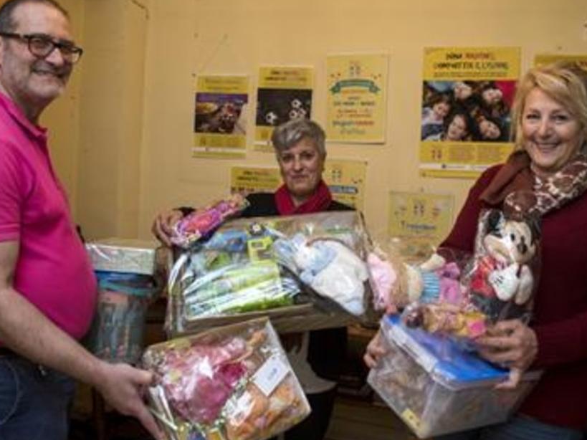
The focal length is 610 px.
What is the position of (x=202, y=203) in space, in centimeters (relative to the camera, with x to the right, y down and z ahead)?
(-46, -8, 306)

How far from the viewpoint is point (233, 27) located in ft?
9.61

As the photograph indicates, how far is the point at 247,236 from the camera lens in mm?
1235

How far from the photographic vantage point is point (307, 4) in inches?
110

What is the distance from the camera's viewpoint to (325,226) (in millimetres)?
1278

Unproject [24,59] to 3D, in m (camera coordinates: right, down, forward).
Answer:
(-0.53, -0.31, 1.19)

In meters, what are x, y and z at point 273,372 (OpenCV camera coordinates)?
(-0.03, 0.26, 1.06)

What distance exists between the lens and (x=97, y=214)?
3.05 m

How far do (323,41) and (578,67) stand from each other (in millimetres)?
1788

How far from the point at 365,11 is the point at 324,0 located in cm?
20

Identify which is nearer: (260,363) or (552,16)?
(260,363)

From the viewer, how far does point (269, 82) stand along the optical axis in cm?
287

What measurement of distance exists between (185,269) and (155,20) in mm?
2212

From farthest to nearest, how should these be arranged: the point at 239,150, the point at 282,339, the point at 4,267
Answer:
the point at 239,150, the point at 282,339, the point at 4,267

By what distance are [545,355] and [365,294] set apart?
0.32 m

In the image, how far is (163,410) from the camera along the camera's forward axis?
103cm

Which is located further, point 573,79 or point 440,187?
point 440,187

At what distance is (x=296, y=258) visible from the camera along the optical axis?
115 cm

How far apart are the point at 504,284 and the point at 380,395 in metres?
0.32

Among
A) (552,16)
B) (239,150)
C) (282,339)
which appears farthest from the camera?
(239,150)

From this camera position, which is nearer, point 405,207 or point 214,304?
point 214,304

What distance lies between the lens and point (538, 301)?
110 cm

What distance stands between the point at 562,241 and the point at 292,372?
0.53 meters
